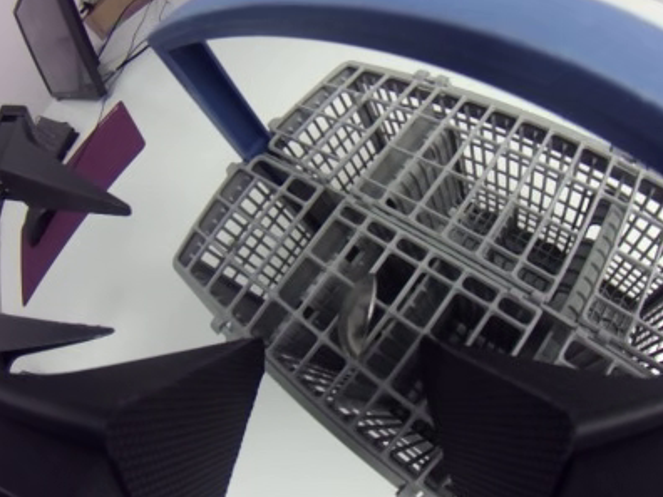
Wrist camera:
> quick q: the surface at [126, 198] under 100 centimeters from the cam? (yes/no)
Yes
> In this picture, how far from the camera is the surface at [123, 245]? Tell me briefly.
Maybe 40.8 centimeters.
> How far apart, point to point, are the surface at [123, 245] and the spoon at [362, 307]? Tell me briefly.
roughly 38.7 centimeters
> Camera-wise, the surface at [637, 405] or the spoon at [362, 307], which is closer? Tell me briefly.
Looks like the surface at [637, 405].
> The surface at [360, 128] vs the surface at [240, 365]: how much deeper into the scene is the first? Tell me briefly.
Roughly 7.4 centimeters farther from the camera.
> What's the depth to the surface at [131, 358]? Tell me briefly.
Approximately 32.7 centimeters.
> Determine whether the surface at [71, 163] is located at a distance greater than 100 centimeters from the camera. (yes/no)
No
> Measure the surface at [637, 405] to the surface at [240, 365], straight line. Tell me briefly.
~9.1 centimeters
